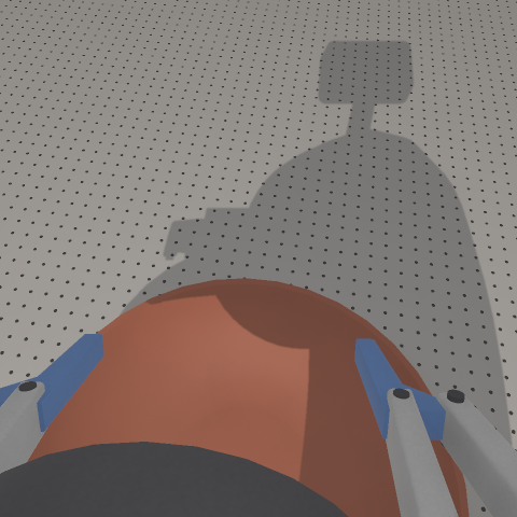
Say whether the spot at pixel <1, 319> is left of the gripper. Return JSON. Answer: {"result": true}
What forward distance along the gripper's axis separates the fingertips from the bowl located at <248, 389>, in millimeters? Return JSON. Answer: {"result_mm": 54}
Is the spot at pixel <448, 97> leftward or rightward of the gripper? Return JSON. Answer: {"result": "right"}
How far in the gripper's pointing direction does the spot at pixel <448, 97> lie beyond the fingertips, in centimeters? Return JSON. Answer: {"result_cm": 23.0}
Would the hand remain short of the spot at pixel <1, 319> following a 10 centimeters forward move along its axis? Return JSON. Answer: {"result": false}
